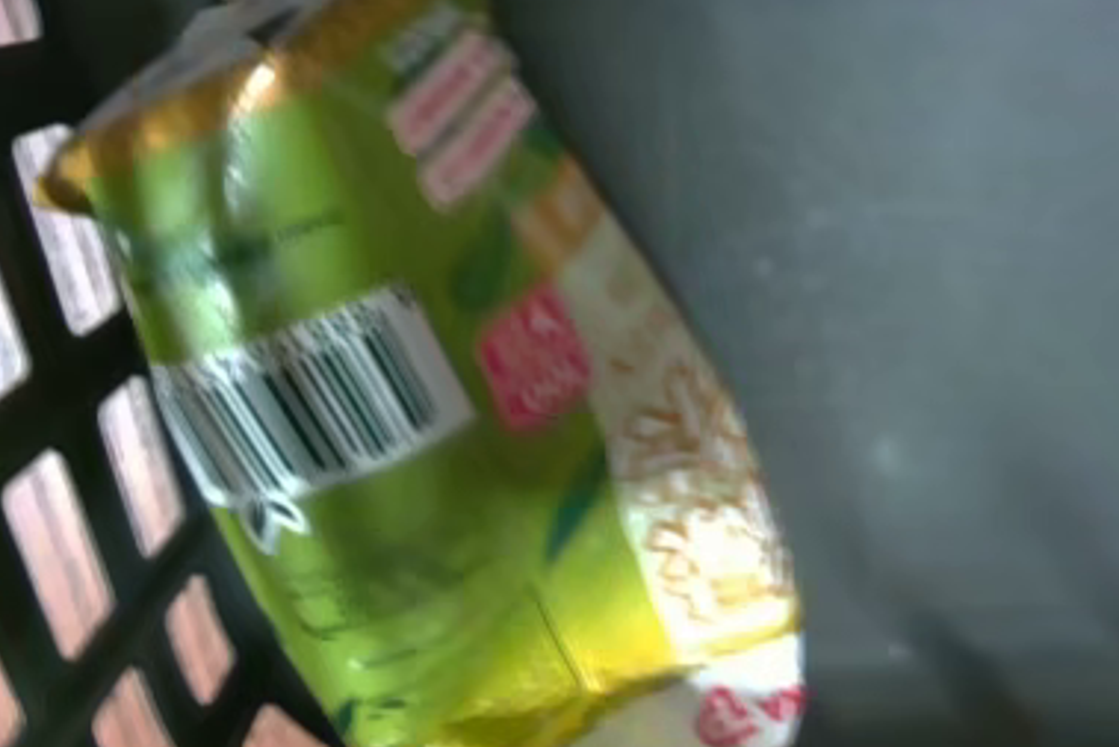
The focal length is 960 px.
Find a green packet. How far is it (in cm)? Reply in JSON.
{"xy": [456, 417], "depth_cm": 10.8}
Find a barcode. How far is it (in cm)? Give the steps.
Location: (317, 403)
Endpoints: (183, 447), (443, 359)
Size in pixels = sqrt((443 - 183)**2 + (447 - 359)**2) = 274 px
Physical size ~ 3.1 cm
Depth = focal length * physical size / size in pixels = 960 * 3.1 / 274 = 10.9 cm
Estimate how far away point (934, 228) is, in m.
0.138
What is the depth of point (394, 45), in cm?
10.1
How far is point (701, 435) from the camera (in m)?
0.129
